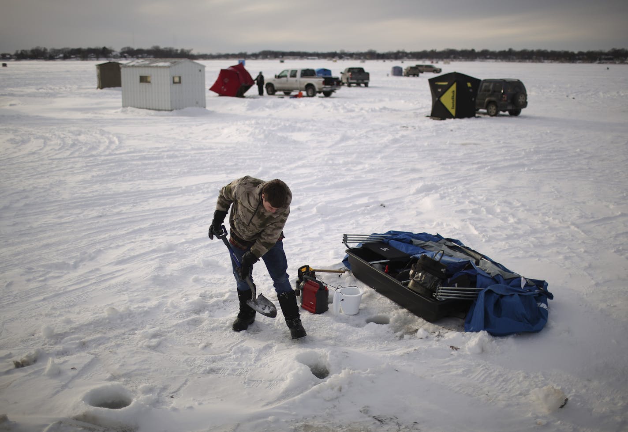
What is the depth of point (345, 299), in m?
4.445
